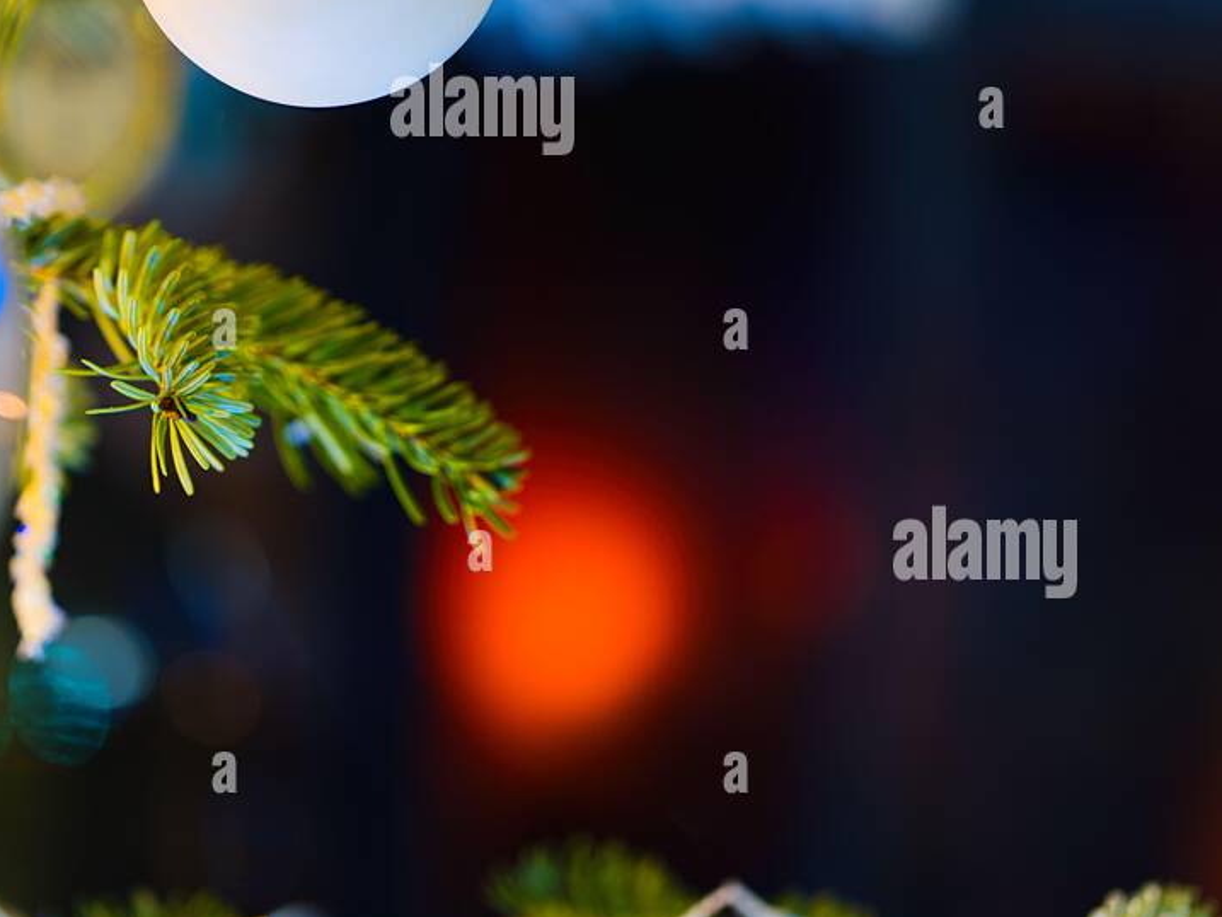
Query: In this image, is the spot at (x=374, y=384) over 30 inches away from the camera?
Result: Nope
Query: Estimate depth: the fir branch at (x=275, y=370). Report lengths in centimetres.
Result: Roughly 48 centimetres from the viewpoint.
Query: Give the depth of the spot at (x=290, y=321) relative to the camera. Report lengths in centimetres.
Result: I'd estimate 49 centimetres.
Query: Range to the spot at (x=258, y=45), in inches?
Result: It's 17 inches away.
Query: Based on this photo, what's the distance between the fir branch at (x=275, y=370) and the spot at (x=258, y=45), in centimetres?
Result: My estimate is 7 centimetres.
